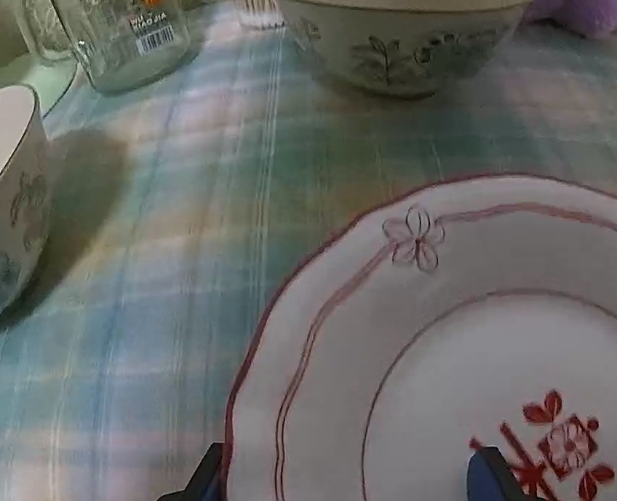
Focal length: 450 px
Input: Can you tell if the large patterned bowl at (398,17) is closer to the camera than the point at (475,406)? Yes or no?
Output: No.
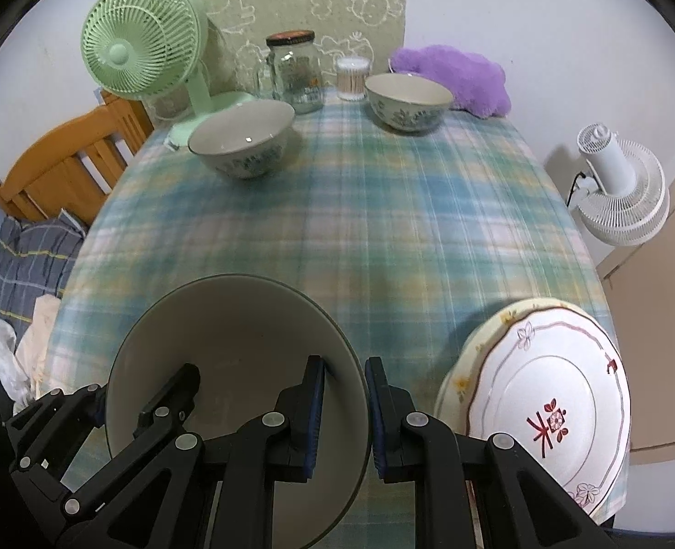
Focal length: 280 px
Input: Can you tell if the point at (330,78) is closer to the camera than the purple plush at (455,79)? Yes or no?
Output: No.
